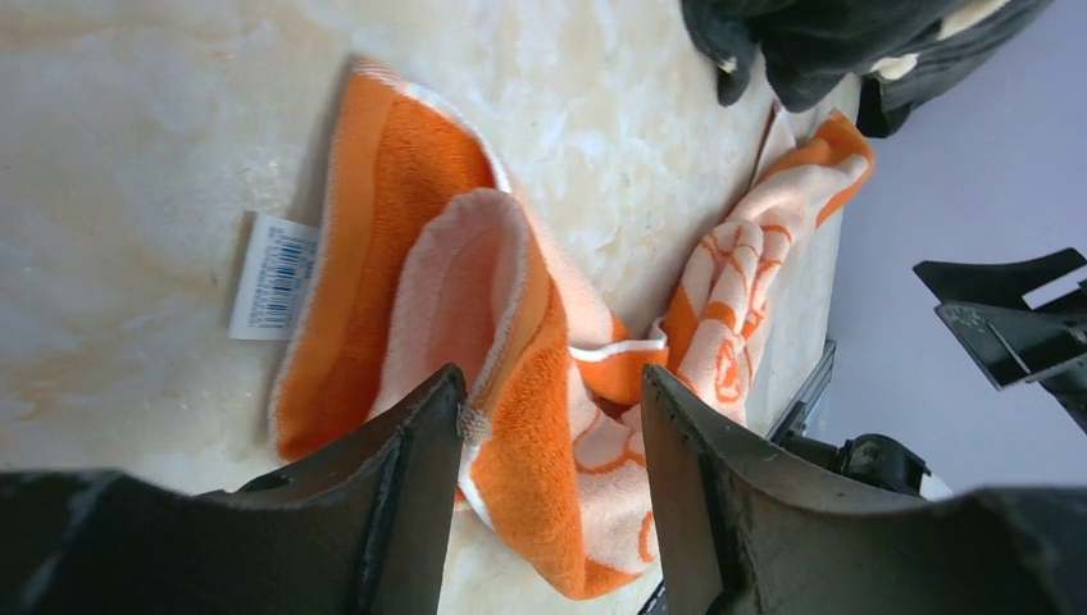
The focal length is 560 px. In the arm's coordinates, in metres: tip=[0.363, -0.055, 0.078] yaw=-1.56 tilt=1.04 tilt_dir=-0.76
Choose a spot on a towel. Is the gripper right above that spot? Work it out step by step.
Towel: at (450, 282)
Spot straight below the gripper: (519, 370)
Error right in the picture ≈ 0.002 m
Error up in the picture ≈ 0.022 m
Picture right, in the arm's axes = (cos(yaw), sin(yaw)) = (cos(-1.56), sin(-1.56)) = (0.011, -1.000)
Picture up, in the arm's axes = (-sin(yaw), cos(yaw)) = (1.000, 0.011)
Move = error right × picture right + error up × picture up = 0.002 × (0.011, -1.000) + 0.022 × (1.000, 0.011) = (0.022, -0.002) m
Goal = tip + move = (0.363, -0.055) + (0.022, -0.002) = (0.385, -0.057) m
Length of the move = √(0.022² + (-0.002)²) = 0.022 m
Lined up (within 0.02 m)? 0.022 ≥ 0.02, so no
